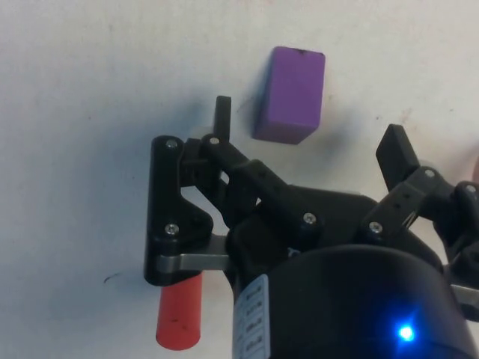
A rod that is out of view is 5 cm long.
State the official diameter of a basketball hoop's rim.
A standard basketball rim is 18 inches, or about 46 cm, in diameter.
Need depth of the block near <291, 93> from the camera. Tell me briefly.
Its depth is about 9.4 in.
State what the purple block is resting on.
The purple block is resting on a pale, whitish surface.
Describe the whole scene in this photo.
A black robotic gripper with jointed fingers reaches over a pale, slightly marked surface, with a blue light glowing on its body. A purple block lies beyond the gripper, and a red rounded object is partly hidden beneath its left side. Part of another reddish object shows at the right edge.
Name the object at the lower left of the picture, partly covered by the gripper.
A red cylinder-like object
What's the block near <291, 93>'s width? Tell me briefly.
It measures about 1.3 in.
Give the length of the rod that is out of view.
The rod is 5 cm long.
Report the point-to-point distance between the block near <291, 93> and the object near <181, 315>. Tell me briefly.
It's about 6.1 in.
